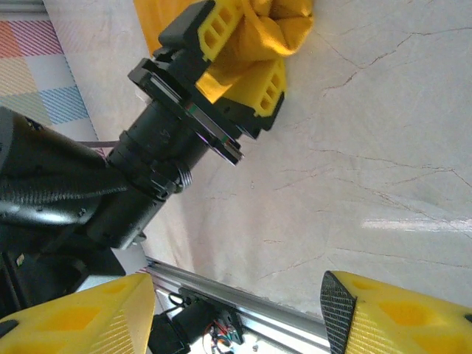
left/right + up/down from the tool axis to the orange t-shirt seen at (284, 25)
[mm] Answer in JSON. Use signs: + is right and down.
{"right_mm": 37, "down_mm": -80}
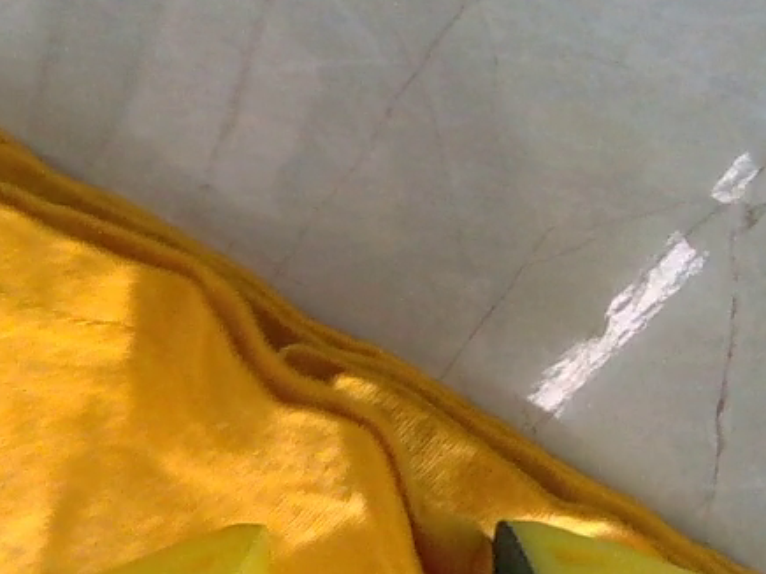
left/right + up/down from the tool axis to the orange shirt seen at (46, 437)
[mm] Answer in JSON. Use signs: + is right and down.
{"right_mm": -56, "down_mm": 0}
